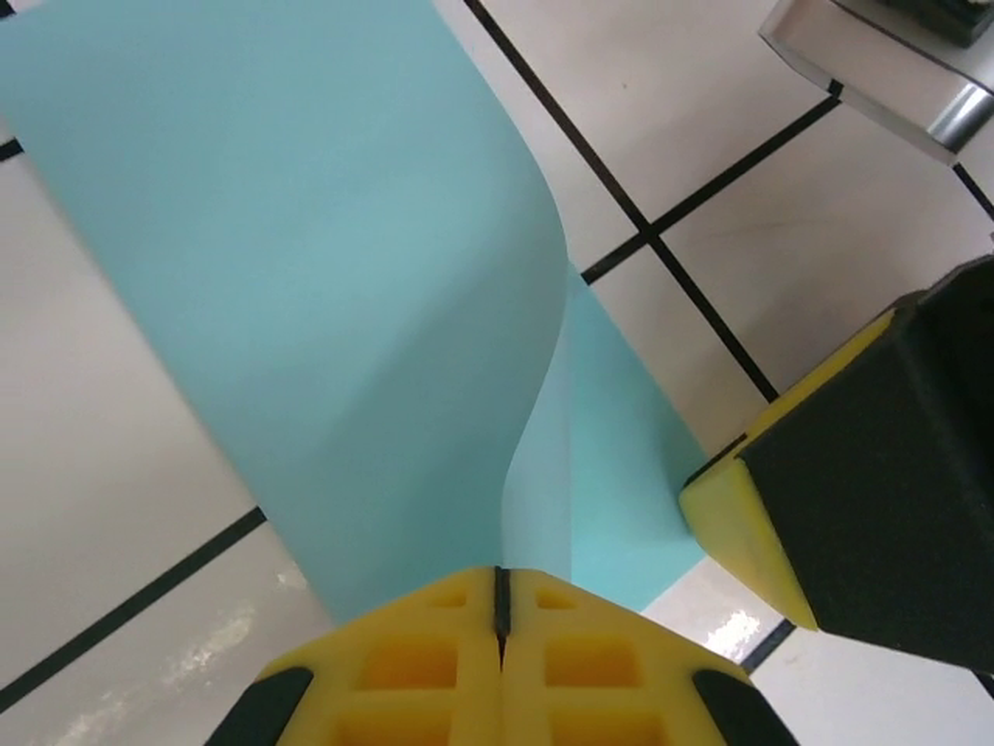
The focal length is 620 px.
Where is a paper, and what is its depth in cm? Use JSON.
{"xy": [312, 280], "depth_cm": 14.6}
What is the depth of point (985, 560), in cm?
9.3
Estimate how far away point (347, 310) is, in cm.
14.6
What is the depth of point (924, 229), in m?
0.182
